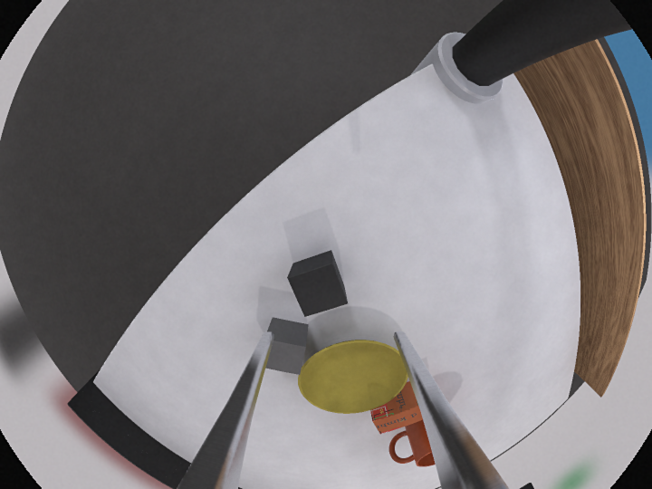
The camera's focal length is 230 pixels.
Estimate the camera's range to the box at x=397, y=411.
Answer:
9.3 in
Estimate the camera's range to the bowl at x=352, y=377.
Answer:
10.5 in
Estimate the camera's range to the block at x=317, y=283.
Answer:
7.7 in
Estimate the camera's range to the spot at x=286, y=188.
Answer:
8.5 in
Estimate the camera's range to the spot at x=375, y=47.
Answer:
30.8 in
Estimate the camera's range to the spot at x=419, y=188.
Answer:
8.5 in
